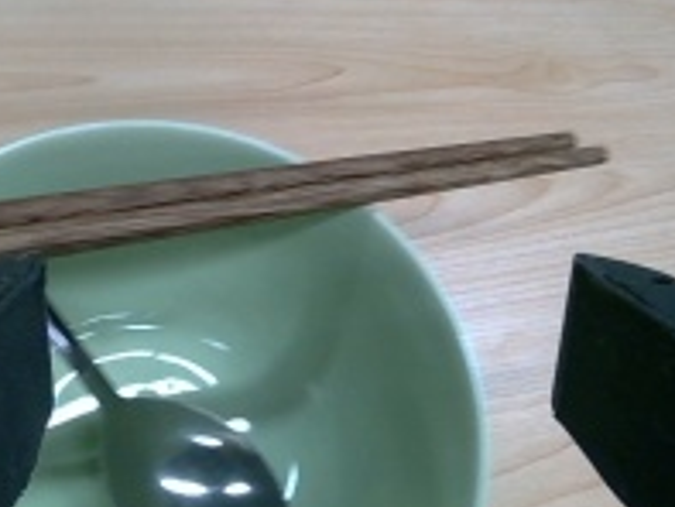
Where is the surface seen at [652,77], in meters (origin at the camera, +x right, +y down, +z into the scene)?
(0.143, -0.081, 0.365)

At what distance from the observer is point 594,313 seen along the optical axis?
3.75 inches

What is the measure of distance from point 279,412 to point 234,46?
0.522 feet

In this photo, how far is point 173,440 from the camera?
0.156 meters

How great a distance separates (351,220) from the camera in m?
0.169

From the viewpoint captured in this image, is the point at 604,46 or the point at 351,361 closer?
the point at 351,361

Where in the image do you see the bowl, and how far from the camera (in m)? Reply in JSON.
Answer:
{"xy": [399, 412], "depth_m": 0.164}

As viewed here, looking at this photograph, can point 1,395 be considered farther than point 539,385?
No

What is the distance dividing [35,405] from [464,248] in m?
0.200

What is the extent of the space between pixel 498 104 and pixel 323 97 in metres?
0.078

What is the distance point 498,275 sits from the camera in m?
0.266

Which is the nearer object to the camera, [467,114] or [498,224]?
[498,224]

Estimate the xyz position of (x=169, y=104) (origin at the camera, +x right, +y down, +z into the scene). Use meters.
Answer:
(-0.060, -0.053, 0.260)

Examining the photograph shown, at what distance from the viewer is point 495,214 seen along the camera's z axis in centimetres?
28.2

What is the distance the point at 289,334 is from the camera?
185 millimetres

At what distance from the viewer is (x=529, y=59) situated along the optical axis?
34.3 cm

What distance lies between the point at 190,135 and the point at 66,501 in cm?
9.0

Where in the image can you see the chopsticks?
(59,227)

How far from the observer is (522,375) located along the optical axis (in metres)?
0.245
